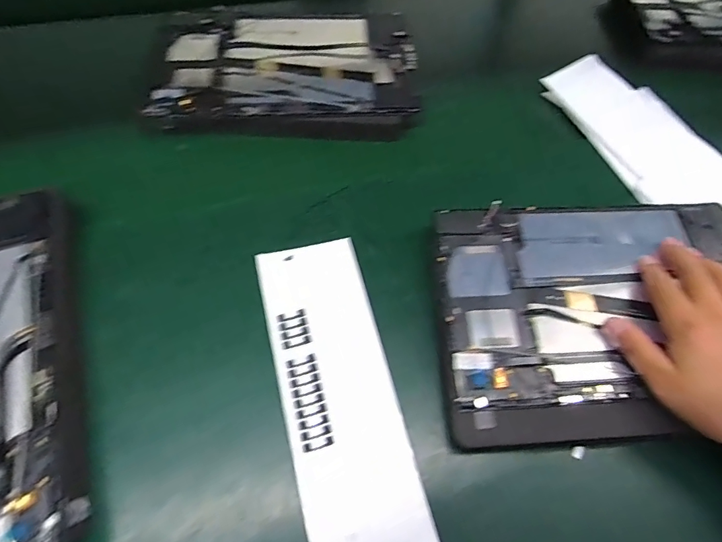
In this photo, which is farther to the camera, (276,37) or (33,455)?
(276,37)

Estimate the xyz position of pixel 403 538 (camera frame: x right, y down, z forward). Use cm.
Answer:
(2.6, 15.8, 25.4)

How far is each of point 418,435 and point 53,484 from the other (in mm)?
205

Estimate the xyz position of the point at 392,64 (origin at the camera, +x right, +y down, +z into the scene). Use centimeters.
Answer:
(3.2, -20.1, 42.1)

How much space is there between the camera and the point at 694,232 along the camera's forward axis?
31.6cm

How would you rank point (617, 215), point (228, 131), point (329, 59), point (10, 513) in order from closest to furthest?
point (10, 513) < point (617, 215) < point (228, 131) < point (329, 59)

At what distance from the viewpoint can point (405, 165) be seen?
0.39 meters

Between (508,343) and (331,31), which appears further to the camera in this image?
(331,31)

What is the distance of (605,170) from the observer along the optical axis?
14.87 inches

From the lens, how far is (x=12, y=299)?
0.997ft

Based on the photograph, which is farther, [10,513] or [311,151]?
[311,151]

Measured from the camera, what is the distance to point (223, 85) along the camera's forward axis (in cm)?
41.3

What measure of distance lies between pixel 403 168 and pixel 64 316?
0.904 feet

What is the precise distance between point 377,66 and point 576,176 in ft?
0.71

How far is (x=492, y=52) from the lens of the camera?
980 mm

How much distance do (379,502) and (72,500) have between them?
0.17 m

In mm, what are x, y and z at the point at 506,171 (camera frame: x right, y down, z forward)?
(128, -87, 368)

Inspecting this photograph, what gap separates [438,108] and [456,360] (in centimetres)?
28.8

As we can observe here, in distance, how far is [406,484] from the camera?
265 mm

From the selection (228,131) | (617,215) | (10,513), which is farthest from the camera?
(228,131)

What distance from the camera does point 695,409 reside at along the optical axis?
0.770 feet

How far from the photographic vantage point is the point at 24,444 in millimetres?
262

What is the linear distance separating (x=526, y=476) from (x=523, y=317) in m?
0.10
